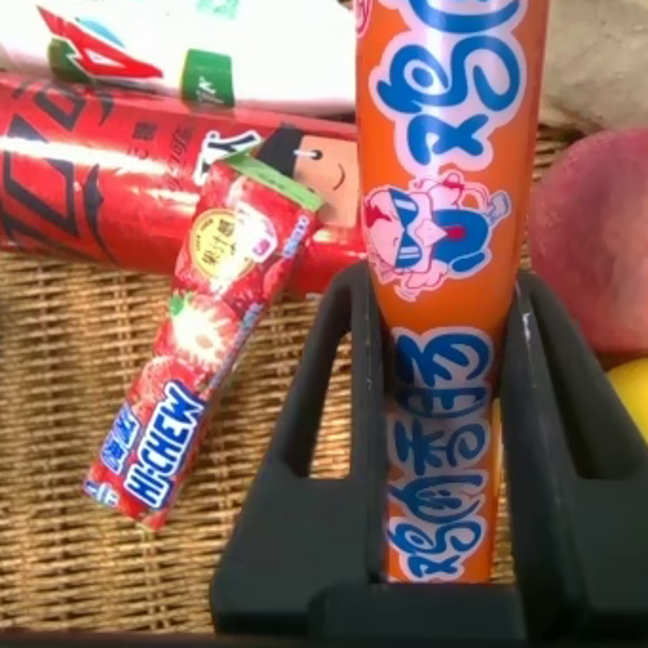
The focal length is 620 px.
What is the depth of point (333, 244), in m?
0.177
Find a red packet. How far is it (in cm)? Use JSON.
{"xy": [255, 217], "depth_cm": 16.6}
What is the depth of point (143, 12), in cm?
19.6
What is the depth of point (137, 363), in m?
0.231
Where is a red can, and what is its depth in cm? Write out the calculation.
Position in the image: (61, 166)
Opposite edges: (129, 268), (156, 95)
Size in the image = √((156 − 129)² + (268 − 95)²) = 175 px
True size ≈ 5.5 cm
Distance = focal length × true size ÷ size in the image = 620 × 5.5 ÷ 175 = 19.5 cm
